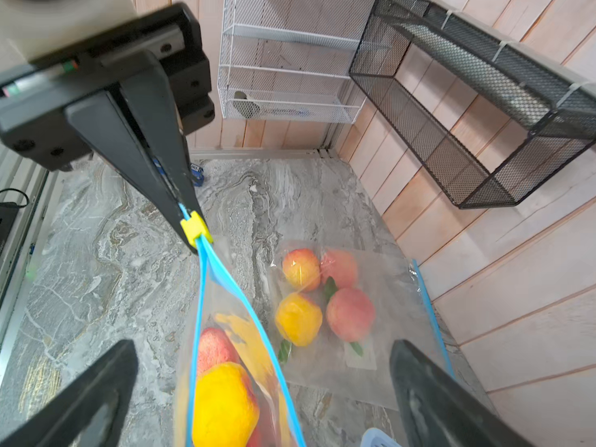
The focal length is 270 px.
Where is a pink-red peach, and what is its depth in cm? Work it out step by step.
Location: (351, 314)
Endpoints: (333, 332), (368, 297)
Span in the image = sqrt((368 - 333)^2 + (332 - 297)^2) = 49 px
Physical span ≈ 7.7 cm
Depth = focal length * physical span / span in the image = 270 * 7.7 / 49 = 42.4 cm
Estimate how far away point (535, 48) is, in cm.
37.3
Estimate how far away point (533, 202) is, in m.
0.389
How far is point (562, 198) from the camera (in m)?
0.360
